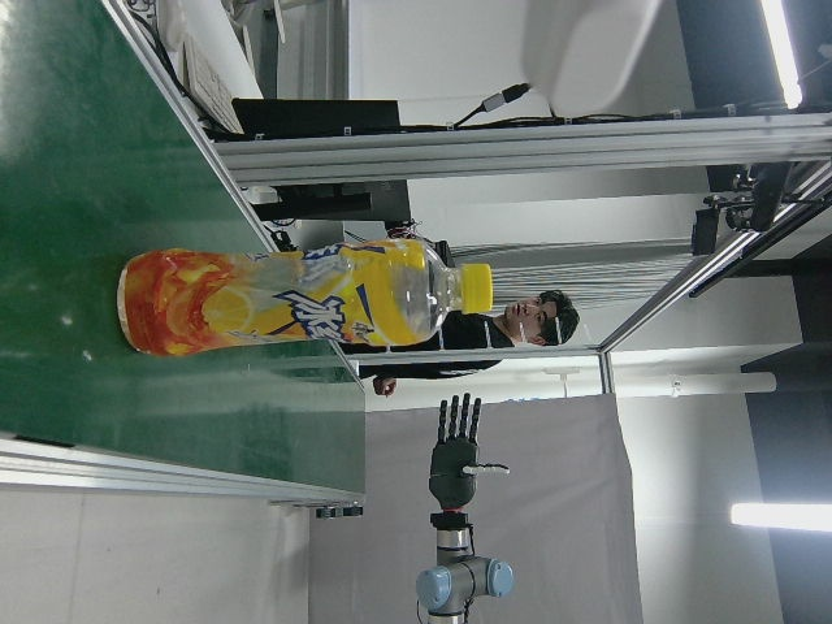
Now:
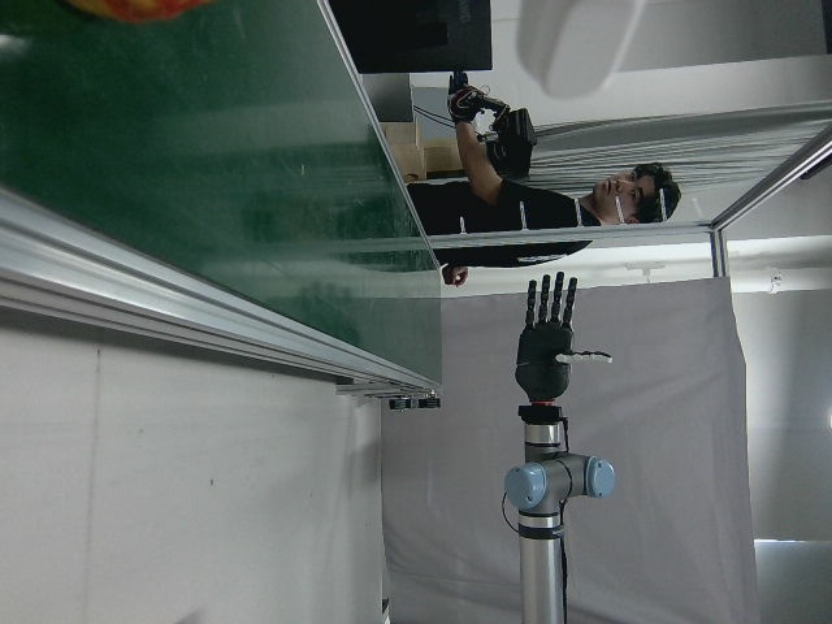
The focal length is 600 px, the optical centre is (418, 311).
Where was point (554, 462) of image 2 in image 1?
[460, 565]
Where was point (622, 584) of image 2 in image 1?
out of view
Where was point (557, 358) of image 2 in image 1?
[464, 469]
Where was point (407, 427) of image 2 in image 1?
[333, 533]
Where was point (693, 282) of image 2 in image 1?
[585, 398]
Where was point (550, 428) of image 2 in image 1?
[458, 533]
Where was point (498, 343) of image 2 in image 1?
[418, 452]
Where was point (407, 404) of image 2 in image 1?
[332, 513]
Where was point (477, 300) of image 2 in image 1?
[400, 414]
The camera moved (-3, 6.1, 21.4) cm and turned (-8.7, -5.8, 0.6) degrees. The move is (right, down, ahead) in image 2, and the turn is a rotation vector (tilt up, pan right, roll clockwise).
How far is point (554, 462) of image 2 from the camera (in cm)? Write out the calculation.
Same point in image 1: (460, 565)
Lens distortion: small
Corrected for the turn = (460, 565) rotated by (8.7, 5.8, -0.6) degrees = (520, 465)
Parallax in x = 520 - 554 = -34 px
Pixels from centre = 520 - 418 = 102 px
Depth = (focal length * move right - pixels from centre * move ahead) / parallax = (600 * (-3) - 102 * 21.4) / (-34) = (-1800 - 2182.8) / (-34) = -3982.8 / (-34) = 117.1 cm
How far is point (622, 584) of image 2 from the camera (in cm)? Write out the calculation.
Same point in image 1: out of view, so can't triangulate
Estimated depth: about 149.7 cm
